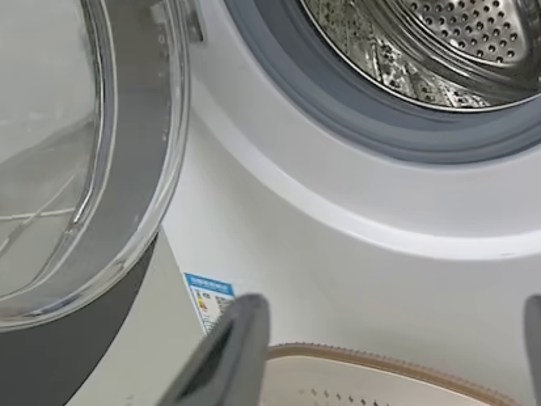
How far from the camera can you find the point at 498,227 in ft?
1.673

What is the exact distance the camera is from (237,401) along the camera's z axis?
9.1 cm

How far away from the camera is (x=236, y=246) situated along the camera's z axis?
685 millimetres

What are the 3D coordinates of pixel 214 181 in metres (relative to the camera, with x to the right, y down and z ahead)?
(-0.053, -0.020, 0.651)

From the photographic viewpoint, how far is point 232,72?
59.3cm

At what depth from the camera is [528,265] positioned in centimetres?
49.1

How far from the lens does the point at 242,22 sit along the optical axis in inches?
22.13

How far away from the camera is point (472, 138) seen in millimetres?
486

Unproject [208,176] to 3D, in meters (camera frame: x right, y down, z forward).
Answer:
(-0.058, -0.025, 0.651)

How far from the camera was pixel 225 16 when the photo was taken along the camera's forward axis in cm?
56.8

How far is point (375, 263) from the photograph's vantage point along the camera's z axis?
0.586 metres

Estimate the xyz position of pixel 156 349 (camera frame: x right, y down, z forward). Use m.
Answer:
(-0.152, 0.196, 0.889)

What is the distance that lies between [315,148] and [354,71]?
78 mm
